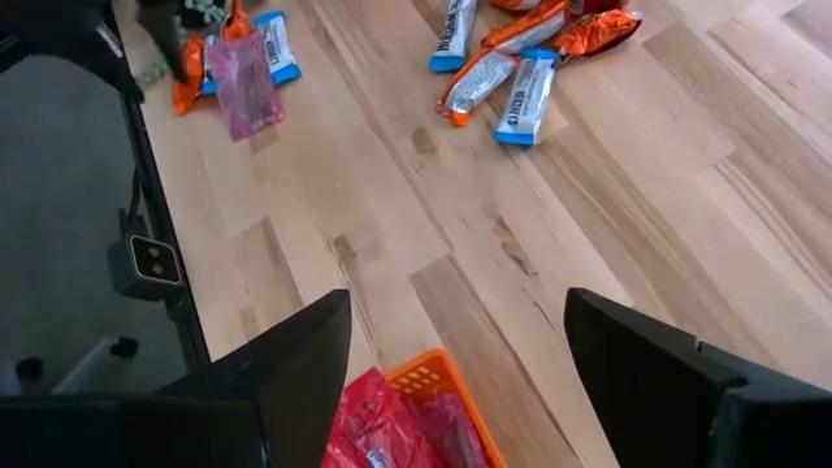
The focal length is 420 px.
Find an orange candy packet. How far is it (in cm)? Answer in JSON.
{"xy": [599, 31], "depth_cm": 34.2}
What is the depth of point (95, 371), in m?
1.287
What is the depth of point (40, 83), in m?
1.898
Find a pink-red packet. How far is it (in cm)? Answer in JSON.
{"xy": [247, 92], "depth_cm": 43.2}
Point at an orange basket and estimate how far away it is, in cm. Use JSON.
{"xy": [425, 377], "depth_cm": 26.9}
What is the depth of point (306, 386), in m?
0.074
